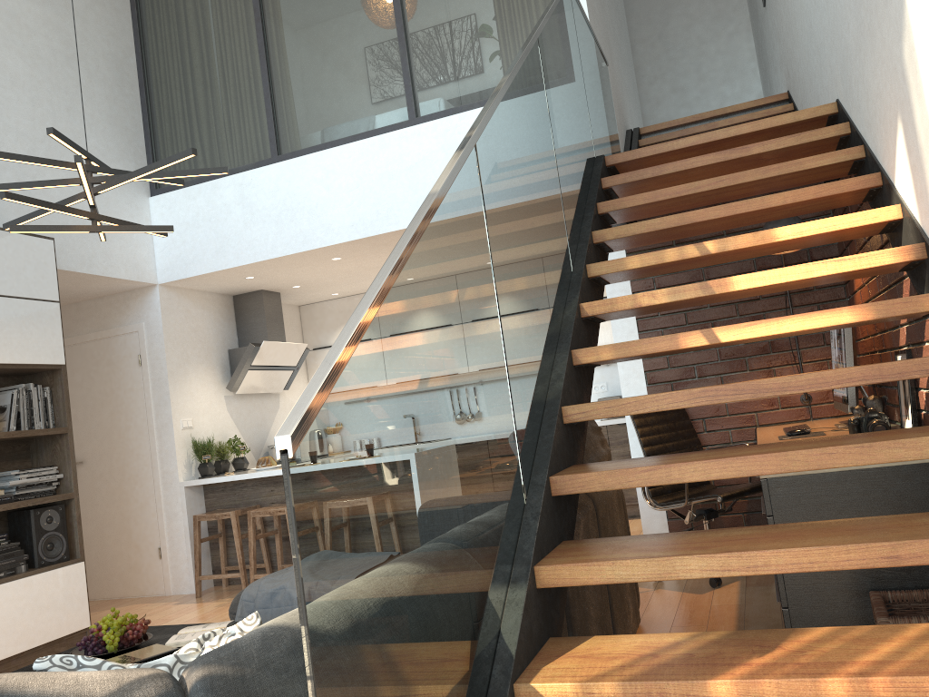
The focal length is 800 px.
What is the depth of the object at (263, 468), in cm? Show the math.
Edge pixels: (249, 469), (281, 466)
Real span ≈ 25.0 cm
Span in pixels = √((281 − 249)² + (469 − 466)²) = 32 px
Distance from the camera = focal length × real span ÷ span in pixels = 800 × 25.0 ÷ 32 = 625.0 cm
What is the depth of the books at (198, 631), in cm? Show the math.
Edge pixels: (167, 646), (224, 621)
Real span ≈ 24.4 cm
Span in pixels = √((224 − 167)² + (646 − 621)²) = 62 px
Distance from the camera = focal length × real span ÷ span in pixels = 800 × 24.4 ÷ 62 = 314.8 cm
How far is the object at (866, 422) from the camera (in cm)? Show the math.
Edge pixels: (847, 425), (889, 420)
Real span ≈ 16.3 cm
Span in pixels = √((889 − 847)² + (425 − 420)²) = 42 px
Distance from the camera = focal length × real span ÷ span in pixels = 800 × 16.3 ÷ 42 = 310.5 cm
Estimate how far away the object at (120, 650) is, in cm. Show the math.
Edge pixels: (64, 652), (153, 637)
Real span ≈ 34.7 cm
Span in pixels = √((153 − 64)² + (652 − 637)²) = 90 px
Distance from the camera = focal length × real span ÷ span in pixels = 800 × 34.7 ÷ 90 = 308.4 cm
